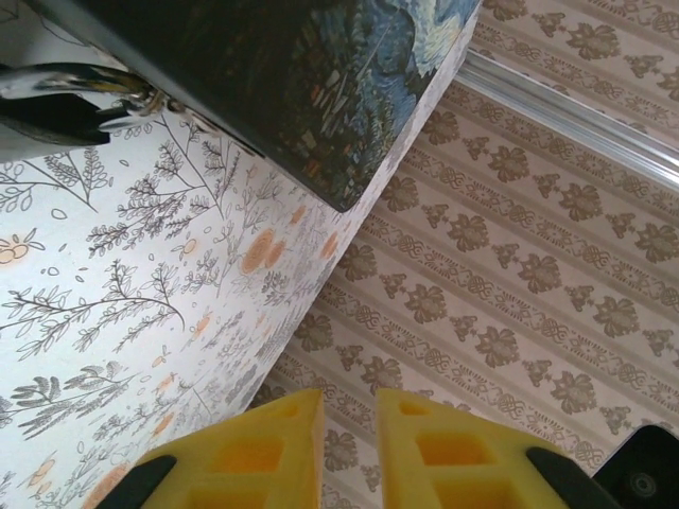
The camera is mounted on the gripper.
distance camera pixel column 93, row 175
(in cm) Leave out the unit.
Answer: 13.5
Measure pixel column 300, row 293 to pixel column 195, row 341, straight line. (in cm) Leave out the unit.
Answer: 23.7
In this picture, how far from the camera is pixel column 329, row 23 in cm? Leave out the unit.
Answer: 6.2
How far is pixel column 329, row 23 away from pixel column 450, row 291 in cm? Leave out the unit.
Answer: 66.4
How far into the scene is pixel column 450, row 291, counting from the camera in cm? Leave out the unit.
Answer: 69.4
Say whether pixel column 334, row 115 is located less than 10 centimeters from the camera that shot this. (Y/N)
Answer: Y
Estimate how far from the lens pixel column 195, row 341 is. (in cm) Leave out the unit.
Answer: 29.8
